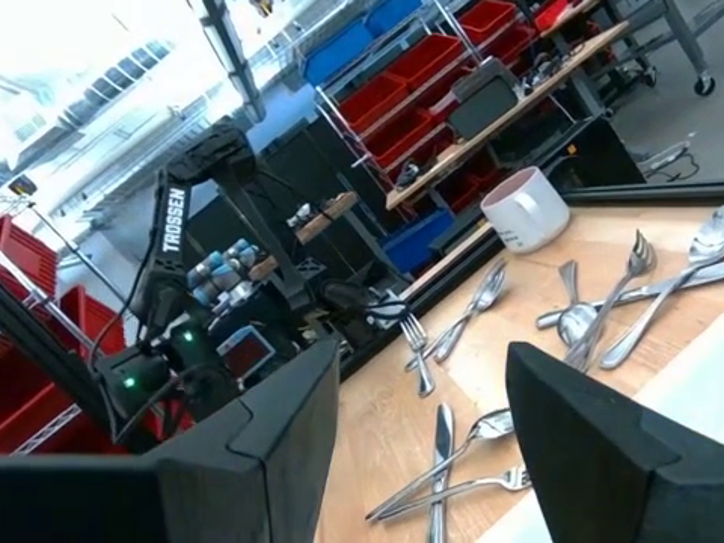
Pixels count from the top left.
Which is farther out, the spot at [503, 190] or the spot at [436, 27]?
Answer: spot at [436, 27]
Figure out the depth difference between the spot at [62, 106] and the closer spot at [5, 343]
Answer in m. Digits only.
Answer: 2.42
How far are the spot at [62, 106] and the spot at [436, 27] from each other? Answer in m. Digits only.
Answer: 3.16
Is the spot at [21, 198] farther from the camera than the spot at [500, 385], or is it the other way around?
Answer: spot at [21, 198]
